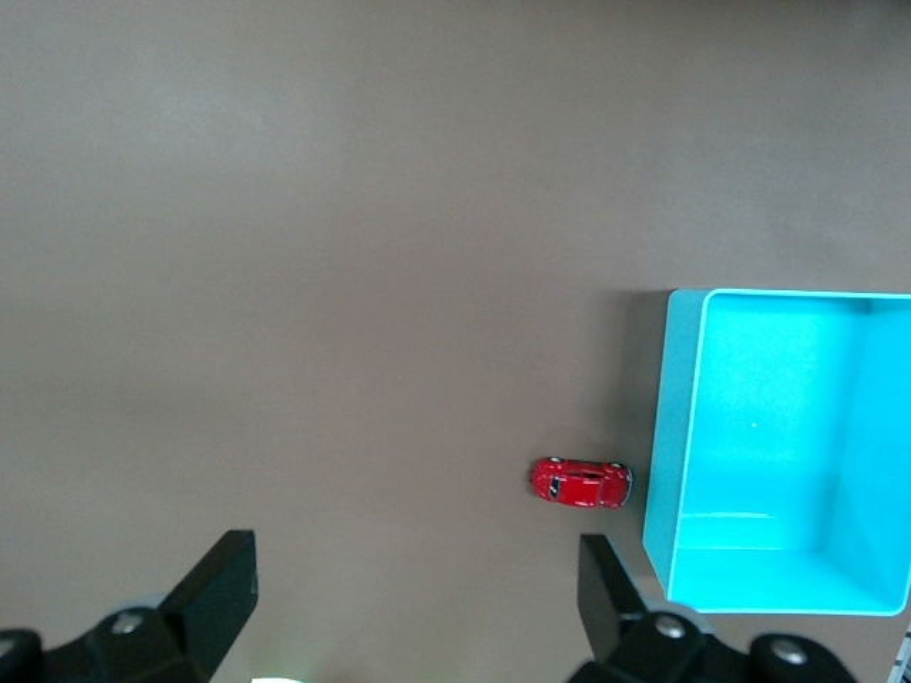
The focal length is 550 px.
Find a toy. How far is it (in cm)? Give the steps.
Location: (567, 483)
Edge pixels: (529, 478), (631, 488)
Size in pixels = sqrt((631 - 529)**2 + (488 - 478)**2) = 102 px
Real size ~ 11.2 cm
Depth = focal length * real size / size in pixels = 550 * 11.2 / 102 = 60.4 cm
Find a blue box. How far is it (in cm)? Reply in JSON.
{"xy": [779, 505], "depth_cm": 63.0}
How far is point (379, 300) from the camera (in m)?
0.571
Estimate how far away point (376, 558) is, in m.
0.630
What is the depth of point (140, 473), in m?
0.602
